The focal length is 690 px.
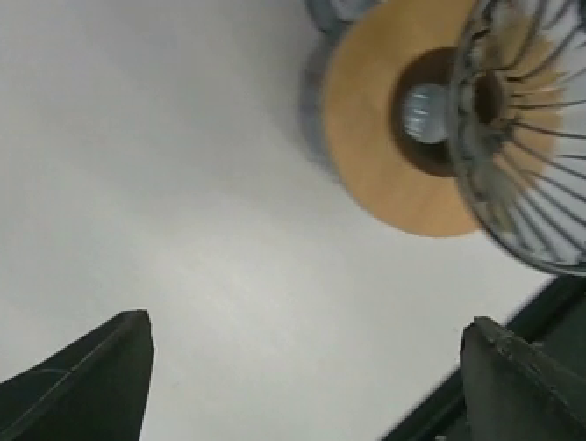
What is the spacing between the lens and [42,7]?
0.380 metres

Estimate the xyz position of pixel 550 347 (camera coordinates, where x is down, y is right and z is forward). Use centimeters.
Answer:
(8.9, 18.1, 47.8)

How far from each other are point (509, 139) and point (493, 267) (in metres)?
0.213

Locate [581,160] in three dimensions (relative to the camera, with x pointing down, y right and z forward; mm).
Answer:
(-22, 107, 253)

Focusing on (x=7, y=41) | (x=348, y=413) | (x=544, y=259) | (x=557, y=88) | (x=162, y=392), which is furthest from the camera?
(x=348, y=413)

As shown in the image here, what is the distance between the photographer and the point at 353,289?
44.2cm

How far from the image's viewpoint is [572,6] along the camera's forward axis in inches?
8.87

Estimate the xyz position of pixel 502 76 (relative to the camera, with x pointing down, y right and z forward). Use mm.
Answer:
(-53, 78, 256)

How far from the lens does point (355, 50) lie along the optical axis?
1.032 ft

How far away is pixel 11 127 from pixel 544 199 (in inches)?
11.30

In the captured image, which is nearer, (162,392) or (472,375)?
(472,375)

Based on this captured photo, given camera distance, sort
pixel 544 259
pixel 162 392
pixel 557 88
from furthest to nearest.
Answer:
1. pixel 162 392
2. pixel 557 88
3. pixel 544 259

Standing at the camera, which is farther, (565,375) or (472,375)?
(472,375)

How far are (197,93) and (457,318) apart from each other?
0.225 meters

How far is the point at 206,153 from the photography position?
1.346ft

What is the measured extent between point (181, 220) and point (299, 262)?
0.256 ft

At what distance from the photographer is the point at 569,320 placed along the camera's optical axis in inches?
18.82

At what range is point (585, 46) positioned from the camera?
0.786ft

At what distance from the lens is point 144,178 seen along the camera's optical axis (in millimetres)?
404

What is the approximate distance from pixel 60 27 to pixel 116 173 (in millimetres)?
85

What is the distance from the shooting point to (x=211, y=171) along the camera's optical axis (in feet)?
1.353

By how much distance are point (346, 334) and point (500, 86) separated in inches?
8.97

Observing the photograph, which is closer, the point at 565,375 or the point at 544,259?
the point at 565,375
